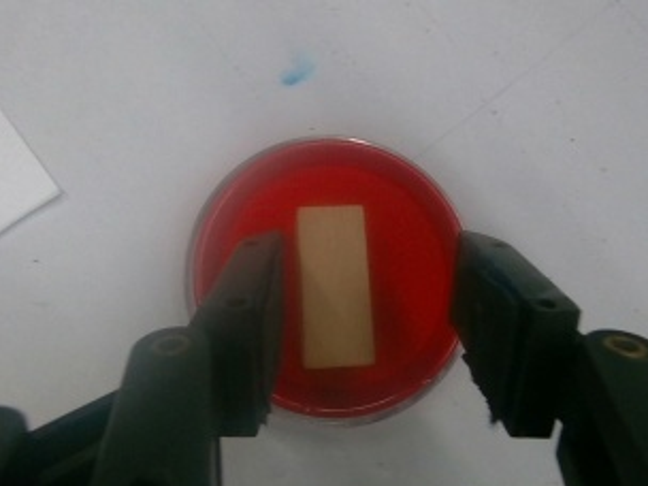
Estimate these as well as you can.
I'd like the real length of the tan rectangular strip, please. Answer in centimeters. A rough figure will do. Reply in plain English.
The real-world length of the tan rectangular strip comes to approximately 3 centimetres.
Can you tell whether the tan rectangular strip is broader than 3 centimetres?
No.
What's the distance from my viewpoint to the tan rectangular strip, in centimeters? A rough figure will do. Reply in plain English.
The distance from the camera to the tan rectangular strip is 9 centimetres.
